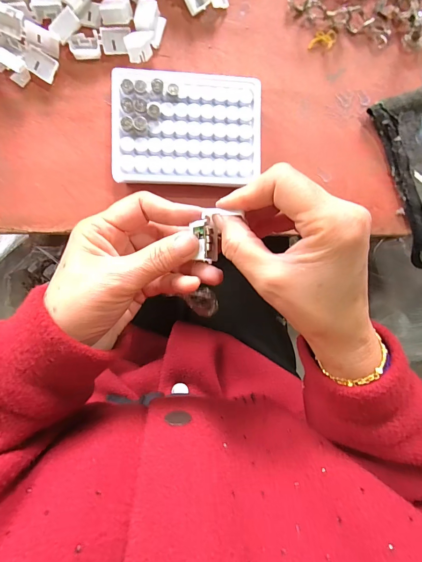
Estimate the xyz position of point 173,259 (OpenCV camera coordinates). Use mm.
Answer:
(-24, -14, 196)

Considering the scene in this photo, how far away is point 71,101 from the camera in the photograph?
0.282m

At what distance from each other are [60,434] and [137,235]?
0.150m

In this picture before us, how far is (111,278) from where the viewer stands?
0.183 metres

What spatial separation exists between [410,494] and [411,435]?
5.4cm

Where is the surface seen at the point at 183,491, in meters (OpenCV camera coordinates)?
(-0.015, 0.115, 0.168)

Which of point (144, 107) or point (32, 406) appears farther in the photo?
point (144, 107)

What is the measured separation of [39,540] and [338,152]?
363mm

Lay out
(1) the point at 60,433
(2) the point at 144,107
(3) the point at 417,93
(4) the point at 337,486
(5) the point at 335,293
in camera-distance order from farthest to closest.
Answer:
(3) the point at 417,93
(2) the point at 144,107
(1) the point at 60,433
(4) the point at 337,486
(5) the point at 335,293

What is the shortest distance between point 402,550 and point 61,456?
0.204m

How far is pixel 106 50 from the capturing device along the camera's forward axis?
0.916 ft

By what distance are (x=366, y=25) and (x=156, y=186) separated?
261 mm

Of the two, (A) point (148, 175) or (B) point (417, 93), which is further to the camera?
(B) point (417, 93)

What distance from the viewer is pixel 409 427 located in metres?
0.205

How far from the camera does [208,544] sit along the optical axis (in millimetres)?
145

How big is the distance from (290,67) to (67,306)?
11.91 inches

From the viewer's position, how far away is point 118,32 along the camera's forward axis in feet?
0.905

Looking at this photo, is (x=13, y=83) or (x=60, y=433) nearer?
(x=60, y=433)

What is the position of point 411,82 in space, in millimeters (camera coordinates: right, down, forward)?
(204, -202, 315)

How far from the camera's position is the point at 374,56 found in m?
0.314

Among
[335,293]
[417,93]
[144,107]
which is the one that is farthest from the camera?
[417,93]

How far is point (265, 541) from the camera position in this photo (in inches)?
6.55

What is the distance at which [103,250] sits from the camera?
196 millimetres
